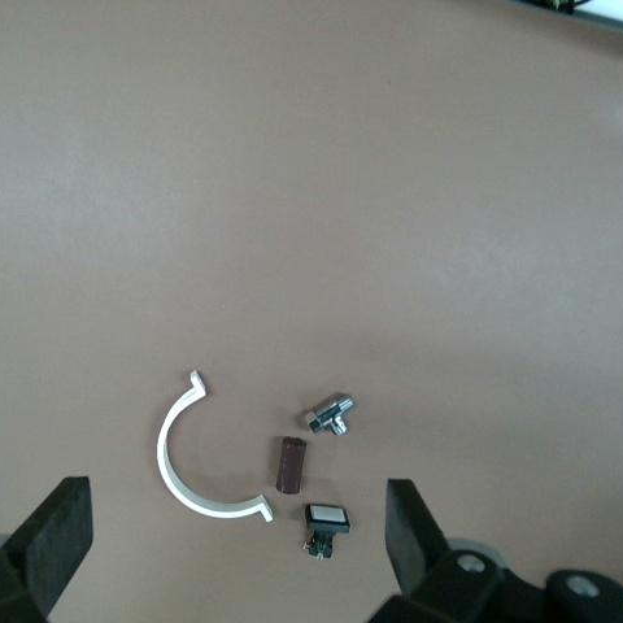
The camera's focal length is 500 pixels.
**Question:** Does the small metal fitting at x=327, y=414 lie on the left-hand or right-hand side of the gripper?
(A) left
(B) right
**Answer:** (B)

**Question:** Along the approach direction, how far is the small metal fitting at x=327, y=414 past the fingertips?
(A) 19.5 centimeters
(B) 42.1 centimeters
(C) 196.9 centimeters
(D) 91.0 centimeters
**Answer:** (B)

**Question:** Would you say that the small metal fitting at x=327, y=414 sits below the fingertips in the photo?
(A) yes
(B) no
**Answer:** (B)

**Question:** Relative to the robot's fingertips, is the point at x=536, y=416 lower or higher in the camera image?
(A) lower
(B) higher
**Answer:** (B)

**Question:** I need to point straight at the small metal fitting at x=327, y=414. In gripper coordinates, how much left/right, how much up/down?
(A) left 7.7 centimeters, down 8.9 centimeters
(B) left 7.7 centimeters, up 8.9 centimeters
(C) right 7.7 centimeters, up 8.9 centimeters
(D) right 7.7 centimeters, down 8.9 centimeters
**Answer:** (D)

